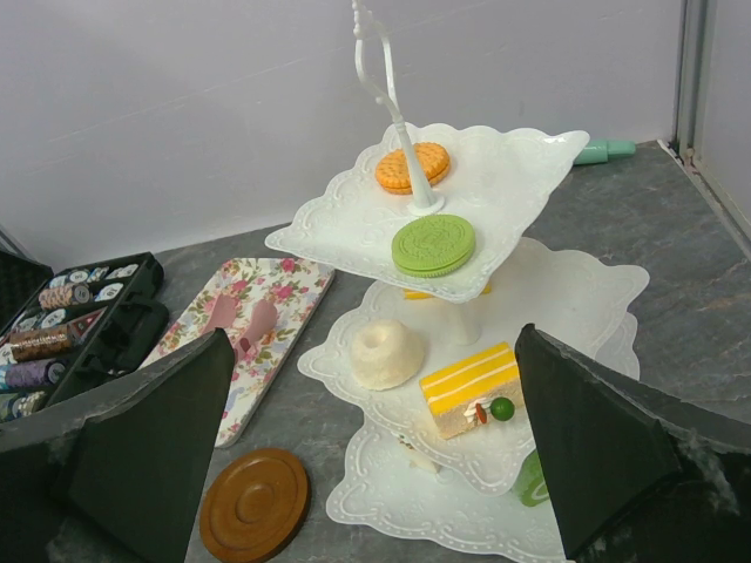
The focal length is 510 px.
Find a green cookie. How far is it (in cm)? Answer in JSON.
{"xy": [433, 244], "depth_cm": 26.3}
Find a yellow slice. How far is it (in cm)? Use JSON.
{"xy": [471, 387], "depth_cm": 31.4}
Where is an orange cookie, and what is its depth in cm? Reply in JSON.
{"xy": [392, 173], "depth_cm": 32.3}
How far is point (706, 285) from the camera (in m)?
0.505
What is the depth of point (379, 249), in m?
0.286
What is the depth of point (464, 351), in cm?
37.0
